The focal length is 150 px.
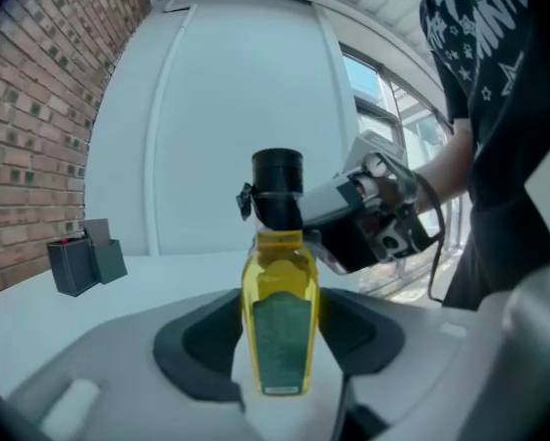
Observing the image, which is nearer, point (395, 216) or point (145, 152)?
point (395, 216)

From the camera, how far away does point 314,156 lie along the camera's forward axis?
0.628 meters

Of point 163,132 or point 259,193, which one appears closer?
point 259,193

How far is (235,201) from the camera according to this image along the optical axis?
1.885ft

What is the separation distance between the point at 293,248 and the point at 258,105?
709 millimetres

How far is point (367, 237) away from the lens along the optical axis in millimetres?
151

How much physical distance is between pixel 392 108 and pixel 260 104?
4.776 ft

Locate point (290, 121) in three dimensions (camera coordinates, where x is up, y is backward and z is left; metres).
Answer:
(0.442, -0.595, -0.072)

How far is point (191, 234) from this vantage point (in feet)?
1.760

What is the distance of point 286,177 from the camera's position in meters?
0.076

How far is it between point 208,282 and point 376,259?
0.578 m

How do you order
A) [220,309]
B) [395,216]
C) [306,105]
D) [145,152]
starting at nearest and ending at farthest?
1. [220,309]
2. [395,216]
3. [145,152]
4. [306,105]

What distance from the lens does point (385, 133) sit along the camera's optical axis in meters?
1.086

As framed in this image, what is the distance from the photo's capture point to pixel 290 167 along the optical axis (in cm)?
7.6

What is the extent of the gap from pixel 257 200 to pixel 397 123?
1.846m

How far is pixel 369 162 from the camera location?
14.1 cm

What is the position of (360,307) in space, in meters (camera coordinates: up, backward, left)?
(-0.041, -0.060, -0.040)

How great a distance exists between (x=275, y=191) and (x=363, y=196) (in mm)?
103

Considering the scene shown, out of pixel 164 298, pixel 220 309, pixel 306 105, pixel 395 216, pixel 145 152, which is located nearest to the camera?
pixel 220 309

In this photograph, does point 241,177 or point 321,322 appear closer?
point 321,322

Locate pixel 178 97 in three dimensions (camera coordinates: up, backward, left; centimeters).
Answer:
(52.7, -46.5, 41.8)

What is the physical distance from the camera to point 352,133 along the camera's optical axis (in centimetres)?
61.5

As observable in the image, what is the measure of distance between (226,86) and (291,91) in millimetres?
309
